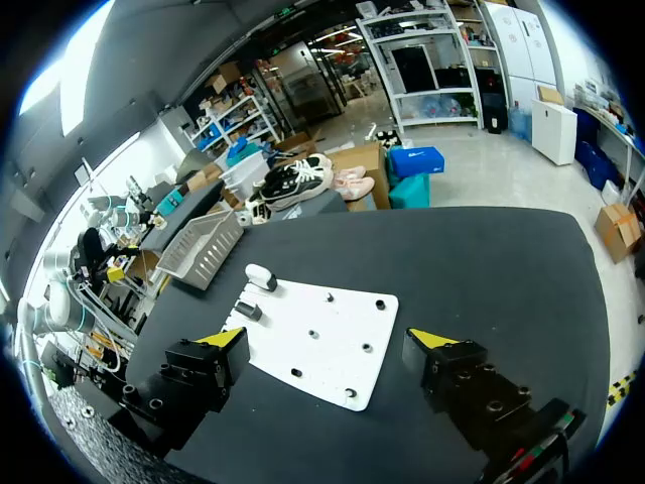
further back: point (312, 138) or point (316, 157): Point (312, 138).
point (387, 153) camera range: 1.28 m.
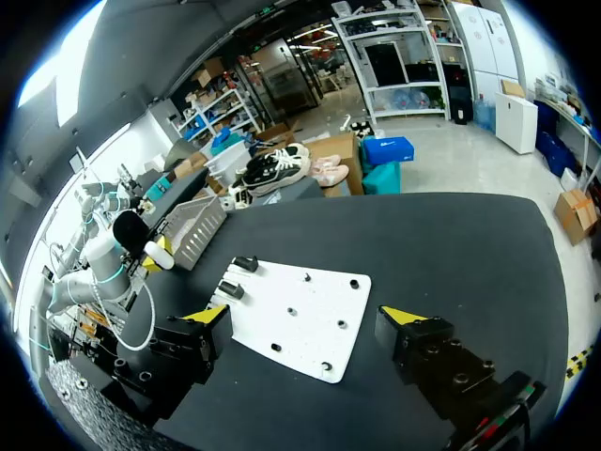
further back: point (351, 401) or point (422, 115): Point (422, 115).
point (168, 199) camera range: 1.33 m.
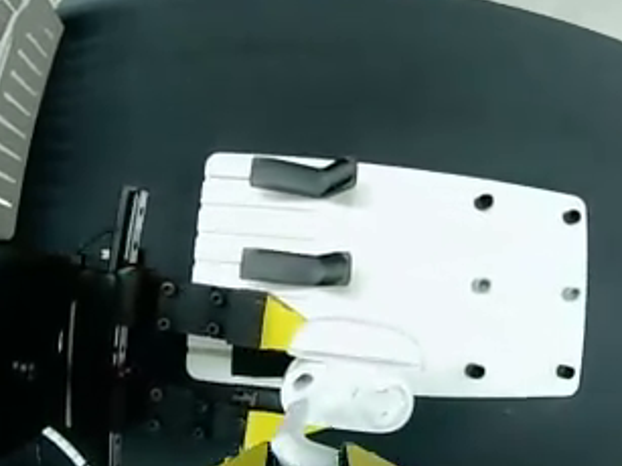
further back: point (560, 365) or point (152, 94): Point (152, 94).
point (73, 37) camera range: 0.33 m.
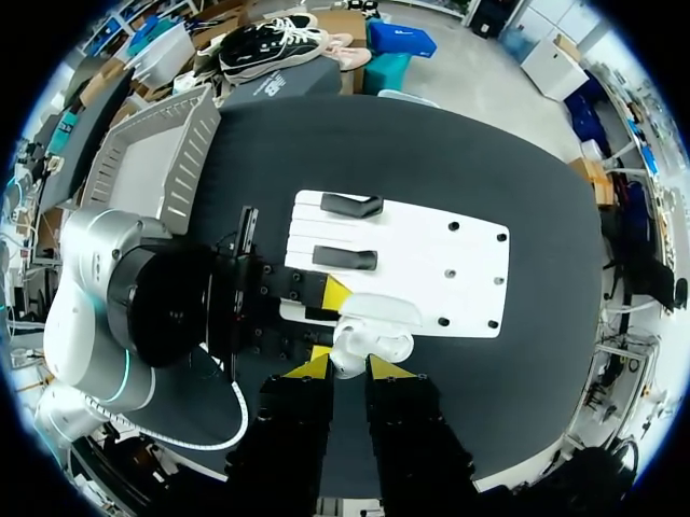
further back: point (510, 238) or point (364, 94): Point (364, 94).
point (308, 204) camera range: 0.27 m.
